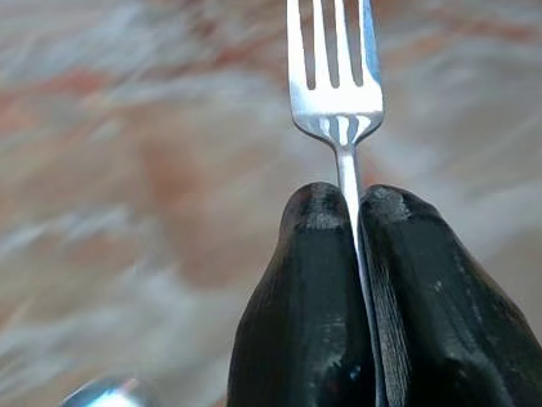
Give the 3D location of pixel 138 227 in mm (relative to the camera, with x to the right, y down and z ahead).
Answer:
(-63, 11, 252)

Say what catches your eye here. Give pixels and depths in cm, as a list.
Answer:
- fork (336, 101): 12.6 cm

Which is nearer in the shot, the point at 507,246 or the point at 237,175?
the point at 507,246

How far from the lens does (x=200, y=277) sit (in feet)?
0.72

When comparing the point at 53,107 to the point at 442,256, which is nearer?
the point at 442,256

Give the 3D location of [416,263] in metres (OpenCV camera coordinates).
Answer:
(0.020, 0.008, 0.070)

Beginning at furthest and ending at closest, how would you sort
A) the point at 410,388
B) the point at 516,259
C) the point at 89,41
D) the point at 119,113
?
the point at 89,41, the point at 119,113, the point at 516,259, the point at 410,388

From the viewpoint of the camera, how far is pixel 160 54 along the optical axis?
1.416 feet

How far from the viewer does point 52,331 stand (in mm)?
208

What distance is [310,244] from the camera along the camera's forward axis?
7.4 centimetres

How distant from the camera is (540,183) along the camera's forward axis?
239mm

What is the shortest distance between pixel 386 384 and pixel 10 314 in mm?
190

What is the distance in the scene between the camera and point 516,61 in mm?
346

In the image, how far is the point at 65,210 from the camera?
0.887ft

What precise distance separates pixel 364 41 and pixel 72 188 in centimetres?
20.1

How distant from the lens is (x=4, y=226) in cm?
26.7

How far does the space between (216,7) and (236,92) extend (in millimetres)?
215

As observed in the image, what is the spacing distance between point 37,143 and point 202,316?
19.5 cm
